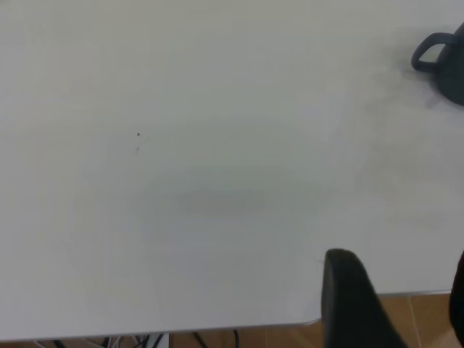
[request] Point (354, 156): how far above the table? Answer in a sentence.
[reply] Its height is 0 millimetres.
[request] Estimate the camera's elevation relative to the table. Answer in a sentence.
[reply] It's 474 millimetres up.
